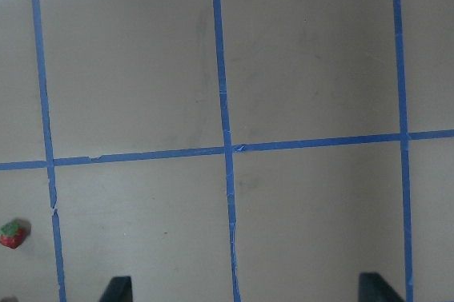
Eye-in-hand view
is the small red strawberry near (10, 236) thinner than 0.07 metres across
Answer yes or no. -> yes
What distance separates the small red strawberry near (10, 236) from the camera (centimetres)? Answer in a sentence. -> The depth of the small red strawberry near (10, 236) is 49.4 centimetres.
